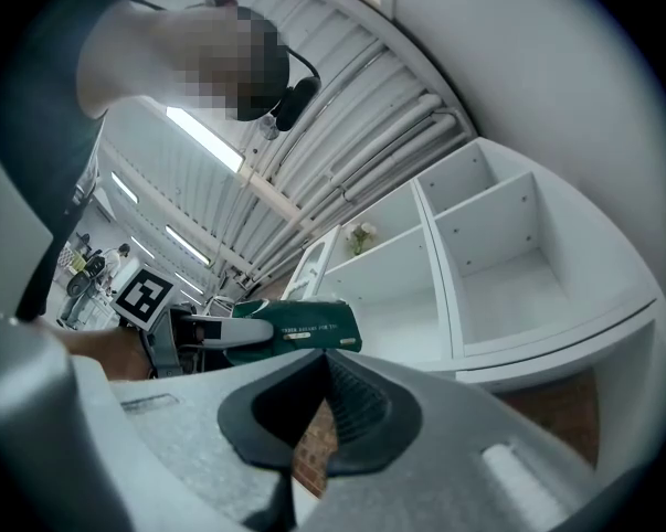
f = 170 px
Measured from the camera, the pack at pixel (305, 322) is twenty centimetres away.
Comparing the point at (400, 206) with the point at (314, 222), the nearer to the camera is the point at (400, 206).
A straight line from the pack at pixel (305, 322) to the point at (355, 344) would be seven centimetres long.
